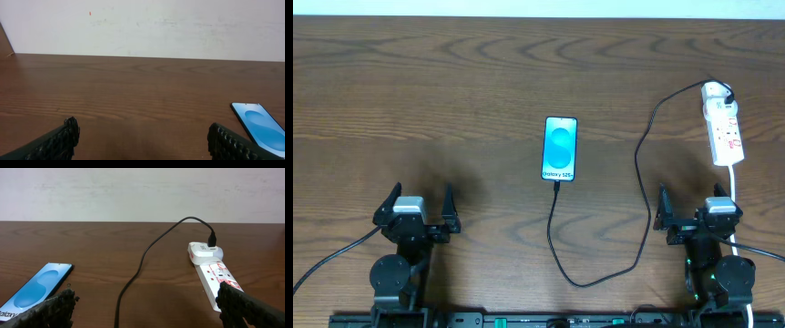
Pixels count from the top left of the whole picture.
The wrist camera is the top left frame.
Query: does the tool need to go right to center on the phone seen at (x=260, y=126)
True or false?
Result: true
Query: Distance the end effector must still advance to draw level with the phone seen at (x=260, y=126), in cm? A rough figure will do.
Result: The approach depth from the fingertips to the phone seen at (x=260, y=126) is about 16 cm.
